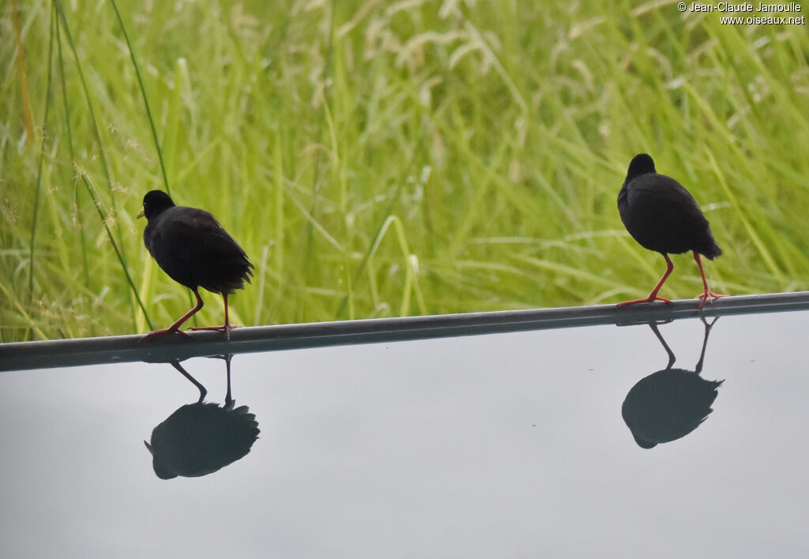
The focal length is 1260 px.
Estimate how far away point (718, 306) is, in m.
1.246
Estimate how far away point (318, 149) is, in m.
1.758
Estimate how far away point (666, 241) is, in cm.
136.6
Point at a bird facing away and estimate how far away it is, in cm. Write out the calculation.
Location: (665, 222)
Endpoints: (633, 159), (704, 304)
Span in the image = √((704 - 633)² + (304 - 159)²) = 161 px
Physical span ≈ 17.5 cm
Distance = focal length · physical span / span in the image = 1260 · 17.5 / 161 = 137.0 cm
